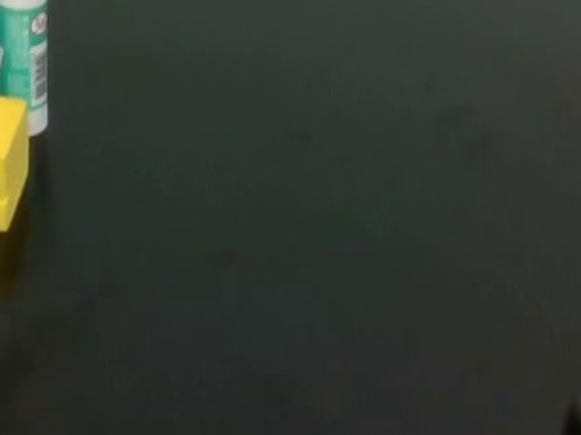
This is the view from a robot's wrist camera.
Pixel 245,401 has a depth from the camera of 12 inches.
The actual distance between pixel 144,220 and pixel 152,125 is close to 2 inches.
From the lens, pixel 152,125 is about 15 inches away.
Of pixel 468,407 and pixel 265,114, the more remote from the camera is pixel 265,114.
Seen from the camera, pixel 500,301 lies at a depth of 14 inches.
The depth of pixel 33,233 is 14 inches.
